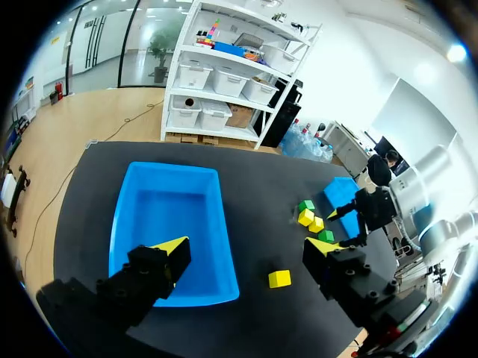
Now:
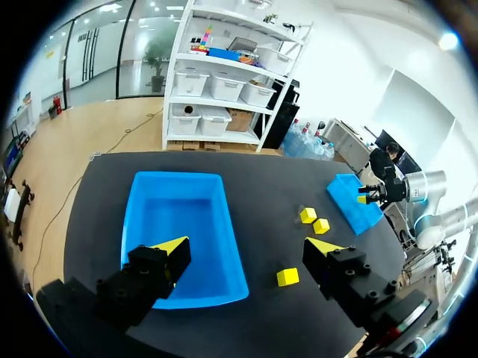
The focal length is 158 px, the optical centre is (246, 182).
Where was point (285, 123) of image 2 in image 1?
[285, 122]
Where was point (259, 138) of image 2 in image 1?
[258, 135]
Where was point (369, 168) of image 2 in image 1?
[366, 174]
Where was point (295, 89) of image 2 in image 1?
[298, 89]
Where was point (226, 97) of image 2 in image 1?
[228, 92]
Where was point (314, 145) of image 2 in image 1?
[312, 146]
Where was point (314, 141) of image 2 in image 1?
[313, 142]
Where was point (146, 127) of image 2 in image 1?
[145, 117]
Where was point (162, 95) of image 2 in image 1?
[164, 86]
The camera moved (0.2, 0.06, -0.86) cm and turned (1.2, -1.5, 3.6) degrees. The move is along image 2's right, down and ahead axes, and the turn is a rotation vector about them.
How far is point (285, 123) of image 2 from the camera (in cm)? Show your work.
Same point in image 1: (285, 122)
Lens distortion: small
Corrected for the turn = (285, 122) rotated by (-1.2, 1.5, -3.6) degrees = (285, 123)
Parallax in x = 285 − 285 = 0 px, too small to triangulate
Depth by eye ≈ 183.6 cm
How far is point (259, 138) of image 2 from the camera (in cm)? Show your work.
Same point in image 1: (258, 135)
Lens distortion: small
Corrected for the turn = (258, 135) rotated by (-1.2, 1.5, -3.6) degrees = (259, 138)
Parallax in x = 259 − 259 = 0 px, too small to triangulate
Depth by eye ≈ 186.2 cm
